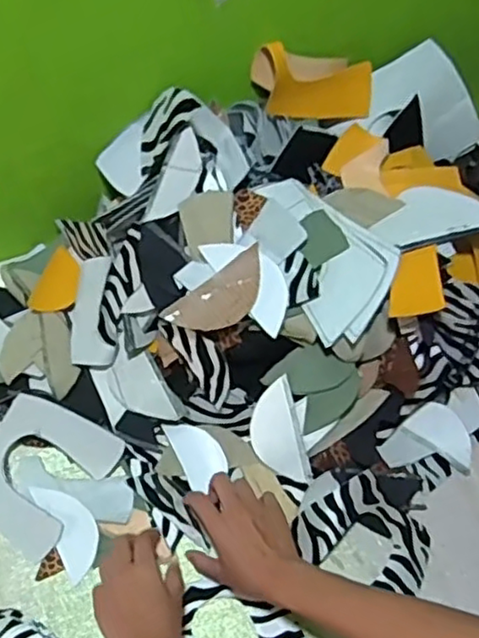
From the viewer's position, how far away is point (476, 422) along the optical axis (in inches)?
28.59

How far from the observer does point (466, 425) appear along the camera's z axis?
2.378ft

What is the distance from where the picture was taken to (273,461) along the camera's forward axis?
26.48 inches

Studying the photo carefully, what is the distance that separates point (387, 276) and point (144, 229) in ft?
0.806

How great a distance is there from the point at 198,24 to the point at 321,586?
0.511 meters

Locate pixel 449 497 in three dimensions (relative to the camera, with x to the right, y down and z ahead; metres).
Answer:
(0.222, 0.193, 0.693)

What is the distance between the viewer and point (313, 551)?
2.074ft

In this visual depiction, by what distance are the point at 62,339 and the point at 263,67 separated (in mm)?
339

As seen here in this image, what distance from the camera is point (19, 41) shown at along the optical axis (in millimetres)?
612

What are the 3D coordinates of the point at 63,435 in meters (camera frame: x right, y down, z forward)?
(-0.184, 0.124, 0.668)

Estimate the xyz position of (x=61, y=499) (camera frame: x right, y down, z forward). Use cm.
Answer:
(-18.4, 18.7, 64.8)

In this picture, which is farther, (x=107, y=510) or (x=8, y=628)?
(x=107, y=510)

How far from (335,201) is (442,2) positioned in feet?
0.707

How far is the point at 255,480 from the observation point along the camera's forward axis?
26.45 inches

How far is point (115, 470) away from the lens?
67.0cm

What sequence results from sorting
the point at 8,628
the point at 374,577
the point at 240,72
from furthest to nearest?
the point at 240,72, the point at 374,577, the point at 8,628

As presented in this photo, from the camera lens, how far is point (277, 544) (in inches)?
22.65

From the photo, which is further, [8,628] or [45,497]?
[45,497]

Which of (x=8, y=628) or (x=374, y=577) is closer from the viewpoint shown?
(x=8, y=628)

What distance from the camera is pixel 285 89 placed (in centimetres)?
72.3

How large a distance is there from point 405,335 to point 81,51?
0.402 metres

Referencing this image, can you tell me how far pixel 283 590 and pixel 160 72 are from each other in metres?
0.496

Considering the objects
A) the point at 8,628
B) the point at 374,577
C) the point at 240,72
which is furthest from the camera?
the point at 240,72
